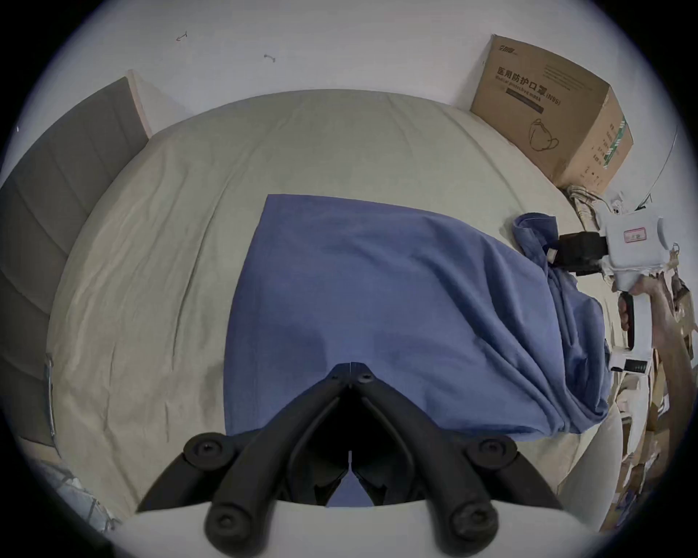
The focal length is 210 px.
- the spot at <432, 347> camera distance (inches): 6.2
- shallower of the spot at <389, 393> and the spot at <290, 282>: spot at <389, 393>
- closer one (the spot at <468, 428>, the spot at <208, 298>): spot at <468, 428>
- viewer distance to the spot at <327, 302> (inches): 6.7
